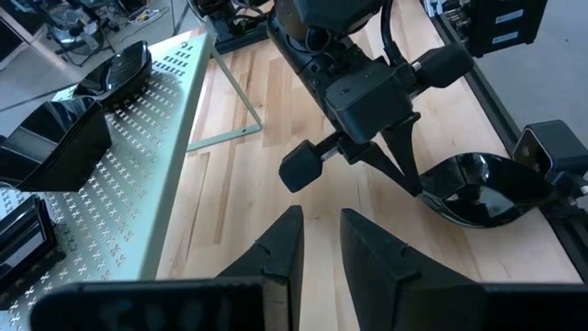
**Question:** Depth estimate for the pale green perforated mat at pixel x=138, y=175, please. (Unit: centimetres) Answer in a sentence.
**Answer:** The pale green perforated mat at pixel x=138, y=175 appears at a camera distance of 22.3 centimetres.

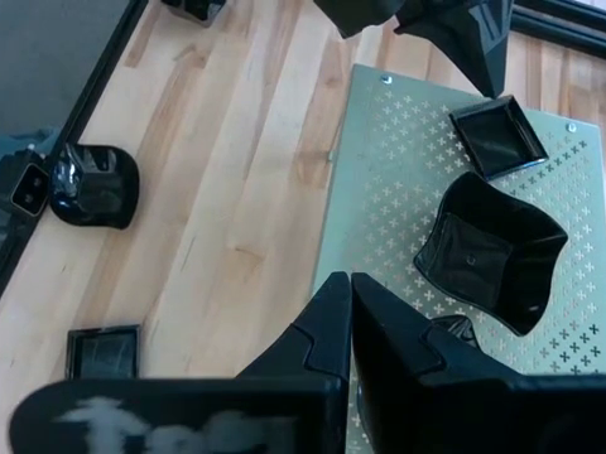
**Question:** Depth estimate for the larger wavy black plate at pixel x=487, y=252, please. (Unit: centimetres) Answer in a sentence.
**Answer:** The larger wavy black plate at pixel x=487, y=252 appears at a camera distance of 29.7 centimetres.

